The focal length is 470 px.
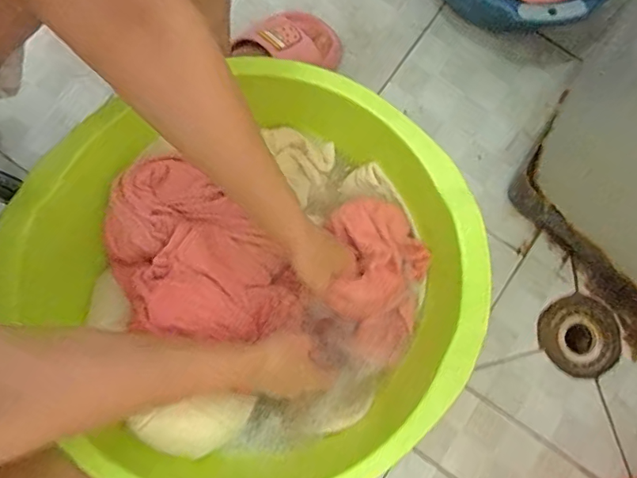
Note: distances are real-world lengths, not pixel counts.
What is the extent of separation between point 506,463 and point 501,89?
0.508 metres

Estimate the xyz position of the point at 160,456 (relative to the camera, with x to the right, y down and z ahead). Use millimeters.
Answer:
(-148, 204, 456)

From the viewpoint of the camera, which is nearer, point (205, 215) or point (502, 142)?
point (205, 215)

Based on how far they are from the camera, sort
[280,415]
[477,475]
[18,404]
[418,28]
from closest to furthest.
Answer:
1. [18,404]
2. [280,415]
3. [477,475]
4. [418,28]

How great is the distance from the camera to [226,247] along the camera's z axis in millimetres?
539

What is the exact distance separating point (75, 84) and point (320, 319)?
49.5cm

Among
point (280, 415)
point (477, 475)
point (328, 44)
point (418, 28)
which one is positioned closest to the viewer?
point (280, 415)

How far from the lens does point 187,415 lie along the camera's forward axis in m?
0.464

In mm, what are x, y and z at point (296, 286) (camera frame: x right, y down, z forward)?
(-25, 56, 559)

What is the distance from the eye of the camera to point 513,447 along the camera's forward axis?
0.576m

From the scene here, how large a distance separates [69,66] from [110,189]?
29.6 cm

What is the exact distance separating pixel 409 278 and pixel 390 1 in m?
0.432

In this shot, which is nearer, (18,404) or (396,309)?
(18,404)

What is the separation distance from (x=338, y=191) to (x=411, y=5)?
339 mm

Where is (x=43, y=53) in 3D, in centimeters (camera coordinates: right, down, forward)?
(-38.0, -25.8, 69.0)

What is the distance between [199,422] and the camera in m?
0.474

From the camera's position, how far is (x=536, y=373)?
585 mm

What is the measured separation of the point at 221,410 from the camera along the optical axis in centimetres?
48.4

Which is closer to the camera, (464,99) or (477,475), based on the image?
(477,475)

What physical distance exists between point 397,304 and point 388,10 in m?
0.451

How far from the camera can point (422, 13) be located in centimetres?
68.4

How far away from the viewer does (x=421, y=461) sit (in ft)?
1.913

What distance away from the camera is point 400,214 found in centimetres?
54.4
